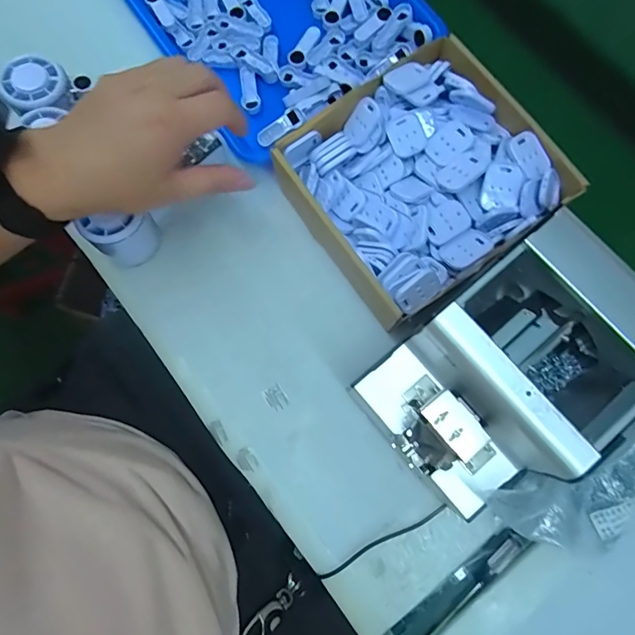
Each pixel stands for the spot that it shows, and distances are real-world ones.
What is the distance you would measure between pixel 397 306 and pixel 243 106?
0.886ft

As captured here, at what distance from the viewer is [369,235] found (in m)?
0.356

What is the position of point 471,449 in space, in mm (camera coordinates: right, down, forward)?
(103, 88, 289)

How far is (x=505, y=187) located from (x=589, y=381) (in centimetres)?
16.6

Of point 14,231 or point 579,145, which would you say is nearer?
point 14,231

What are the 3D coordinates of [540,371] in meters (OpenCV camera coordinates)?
(0.178, 0.043, 0.344)

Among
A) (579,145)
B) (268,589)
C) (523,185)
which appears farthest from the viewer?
(579,145)

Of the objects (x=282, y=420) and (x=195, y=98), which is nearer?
(x=195, y=98)

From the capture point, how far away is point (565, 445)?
0.248 meters

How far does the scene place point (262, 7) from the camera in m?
0.469

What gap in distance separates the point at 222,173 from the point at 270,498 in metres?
0.274

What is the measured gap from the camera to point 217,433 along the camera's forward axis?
38.8cm

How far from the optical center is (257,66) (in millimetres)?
448

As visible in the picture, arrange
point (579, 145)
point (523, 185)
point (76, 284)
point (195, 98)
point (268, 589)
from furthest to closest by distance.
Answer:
point (76, 284)
point (579, 145)
point (268, 589)
point (523, 185)
point (195, 98)

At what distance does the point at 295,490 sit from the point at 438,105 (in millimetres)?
366

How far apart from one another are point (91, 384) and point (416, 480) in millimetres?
356

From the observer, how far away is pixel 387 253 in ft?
1.163

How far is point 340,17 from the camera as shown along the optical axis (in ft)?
1.504

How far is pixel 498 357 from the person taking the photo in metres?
0.259

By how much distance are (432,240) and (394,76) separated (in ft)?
0.517

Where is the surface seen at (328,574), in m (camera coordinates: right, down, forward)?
(0.010, 0.216, 0.362)

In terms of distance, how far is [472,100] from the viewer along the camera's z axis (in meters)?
0.375

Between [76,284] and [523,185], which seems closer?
[523,185]
